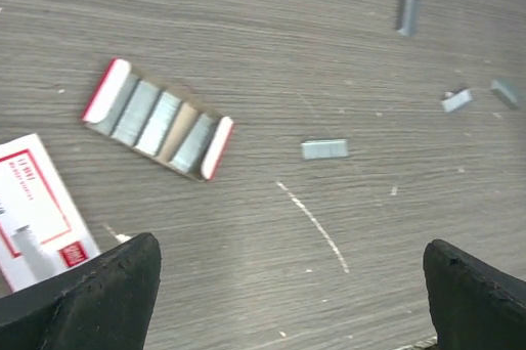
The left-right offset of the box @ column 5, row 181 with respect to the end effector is 12.7 cm to the left.
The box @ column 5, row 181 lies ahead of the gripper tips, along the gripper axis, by 4.7 cm.
